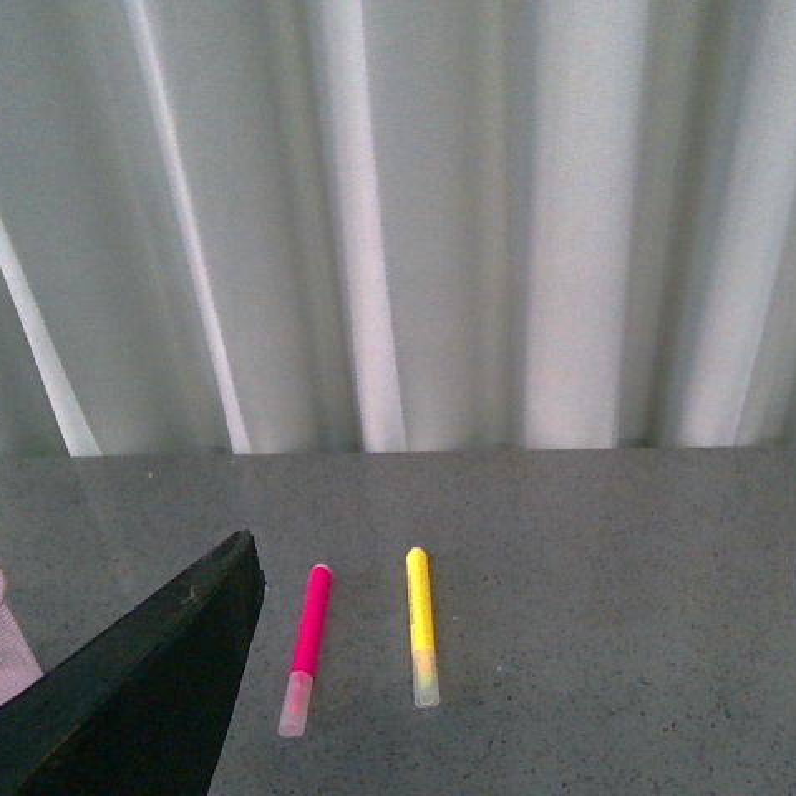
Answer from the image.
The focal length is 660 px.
To line the hand up with the pink pen near (x=309, y=639), how far left or right, and how far up or down? [inches] Answer in JSON. Use signs: + is right and down.
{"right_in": -4.5, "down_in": 11.1}
What is the projected distance from the fingertips to the pink pen near (x=309, y=639) along the approach direction? [inches] Answer in JSON.
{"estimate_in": 8.8}
